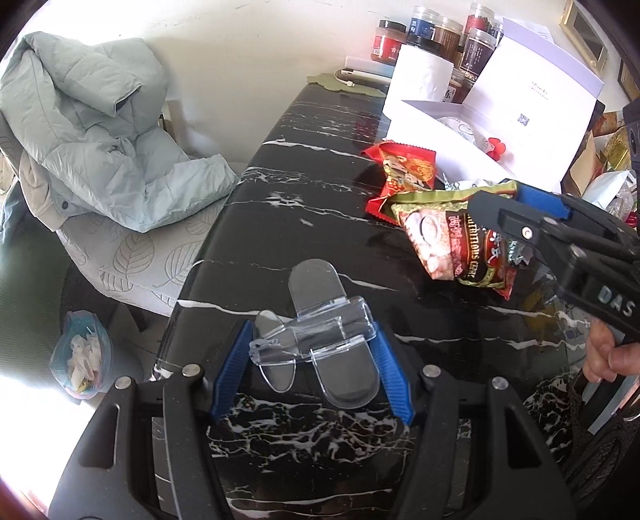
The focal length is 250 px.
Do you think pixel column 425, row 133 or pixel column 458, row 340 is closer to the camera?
Pixel column 458, row 340
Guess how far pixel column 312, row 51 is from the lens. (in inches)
Roughly 17.2 inches
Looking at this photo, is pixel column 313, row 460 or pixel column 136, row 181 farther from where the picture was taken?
Pixel column 136, row 181
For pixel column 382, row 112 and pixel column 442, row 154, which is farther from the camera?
Pixel column 382, row 112
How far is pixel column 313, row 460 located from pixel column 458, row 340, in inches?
Roughly 4.5 inches
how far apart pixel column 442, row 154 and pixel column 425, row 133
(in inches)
Roughly 1.2 inches
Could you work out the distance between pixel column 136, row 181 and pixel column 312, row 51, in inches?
Roughly 20.5 inches
